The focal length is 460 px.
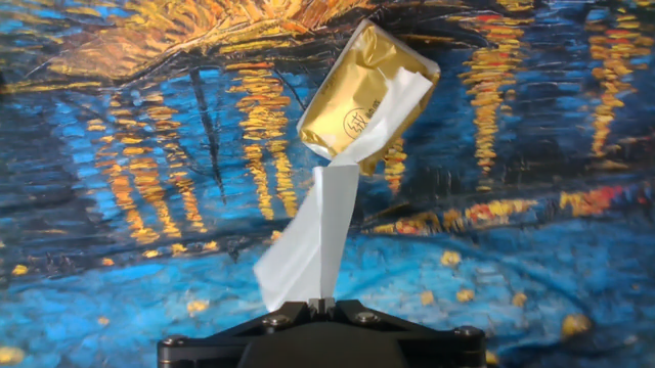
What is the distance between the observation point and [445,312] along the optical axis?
669 millimetres

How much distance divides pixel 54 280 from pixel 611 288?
2.496 ft

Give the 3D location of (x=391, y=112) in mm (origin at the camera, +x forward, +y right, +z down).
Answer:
(422, 56, -61)

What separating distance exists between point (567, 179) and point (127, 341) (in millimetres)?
620

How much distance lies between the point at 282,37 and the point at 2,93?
0.940 feet

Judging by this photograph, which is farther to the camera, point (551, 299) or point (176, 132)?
point (551, 299)

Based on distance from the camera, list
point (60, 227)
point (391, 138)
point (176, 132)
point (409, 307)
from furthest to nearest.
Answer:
point (409, 307)
point (60, 227)
point (176, 132)
point (391, 138)

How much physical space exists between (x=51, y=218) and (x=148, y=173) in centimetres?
13.0

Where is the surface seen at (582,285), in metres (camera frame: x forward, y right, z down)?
(0.669, 0.363, 0.153)

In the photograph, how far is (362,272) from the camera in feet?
2.035

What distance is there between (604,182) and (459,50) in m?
0.272

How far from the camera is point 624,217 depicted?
61.7 centimetres

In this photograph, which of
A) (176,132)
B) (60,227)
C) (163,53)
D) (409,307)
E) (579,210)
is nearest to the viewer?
(163,53)

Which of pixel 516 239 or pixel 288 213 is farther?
pixel 516 239

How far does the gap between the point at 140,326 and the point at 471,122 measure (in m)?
0.504

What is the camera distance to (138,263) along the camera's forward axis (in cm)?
57.8

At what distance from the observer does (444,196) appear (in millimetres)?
573

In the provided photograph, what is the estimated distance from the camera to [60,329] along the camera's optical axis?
61.9cm

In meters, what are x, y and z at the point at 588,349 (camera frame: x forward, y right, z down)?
(0.736, 0.409, 0.269)

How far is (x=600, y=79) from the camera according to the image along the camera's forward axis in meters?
0.520

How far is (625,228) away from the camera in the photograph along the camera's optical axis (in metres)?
0.627

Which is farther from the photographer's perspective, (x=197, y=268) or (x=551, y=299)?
(x=551, y=299)

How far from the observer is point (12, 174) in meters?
0.506
